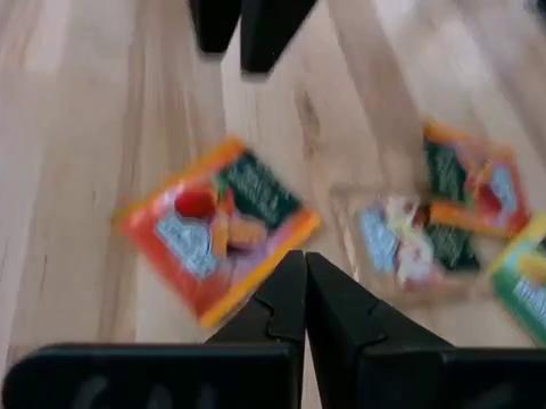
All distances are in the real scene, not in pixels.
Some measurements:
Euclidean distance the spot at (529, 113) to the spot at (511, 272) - 15.3 cm.
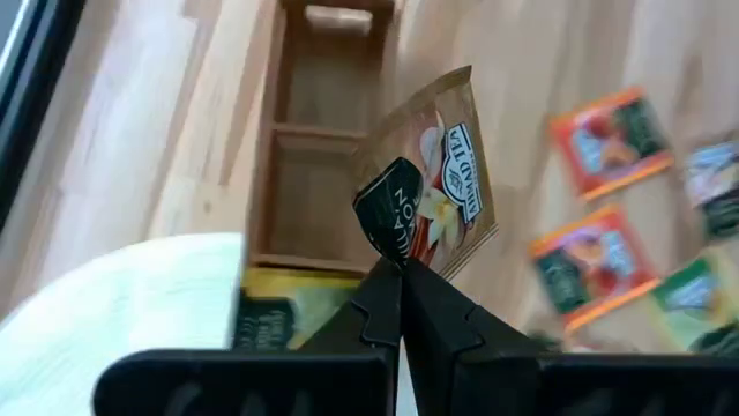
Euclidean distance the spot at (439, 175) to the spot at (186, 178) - 21.5 cm.
